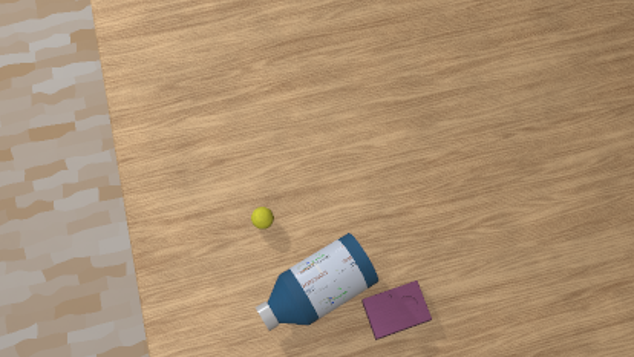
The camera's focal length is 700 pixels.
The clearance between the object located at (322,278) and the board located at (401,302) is 0.009 m.
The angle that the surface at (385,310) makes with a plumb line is 90°.
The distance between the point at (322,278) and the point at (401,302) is 0.105 m.
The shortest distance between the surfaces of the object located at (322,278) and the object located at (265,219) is 0.062 m.
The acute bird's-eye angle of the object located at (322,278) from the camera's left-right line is 31°.
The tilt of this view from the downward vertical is 20°.
